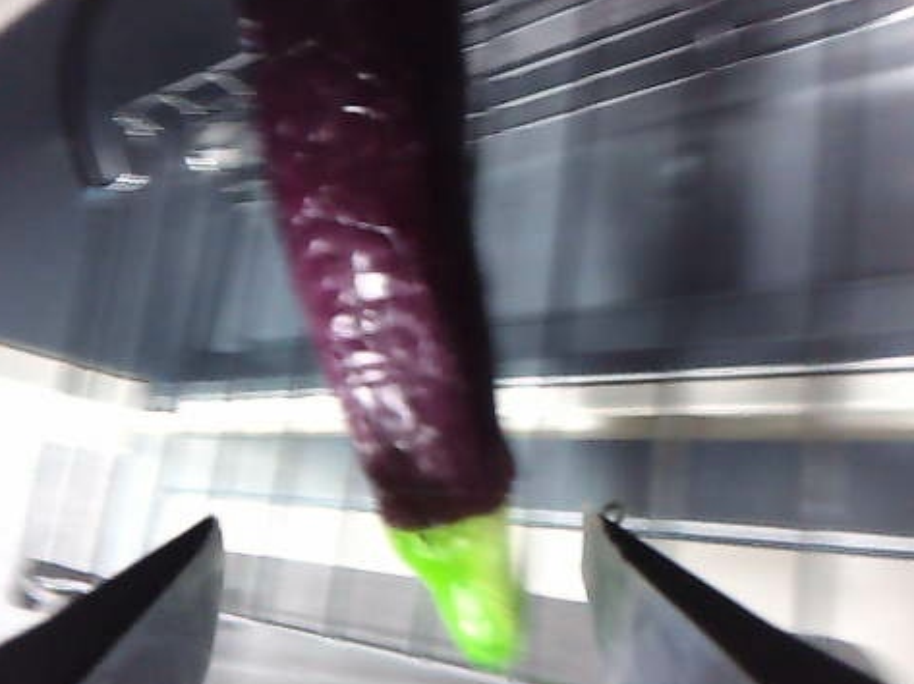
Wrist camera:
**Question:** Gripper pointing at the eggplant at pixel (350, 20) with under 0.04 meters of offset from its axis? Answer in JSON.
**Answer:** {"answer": false}

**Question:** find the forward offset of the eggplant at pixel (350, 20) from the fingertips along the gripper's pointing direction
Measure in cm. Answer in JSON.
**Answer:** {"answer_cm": 2.7}

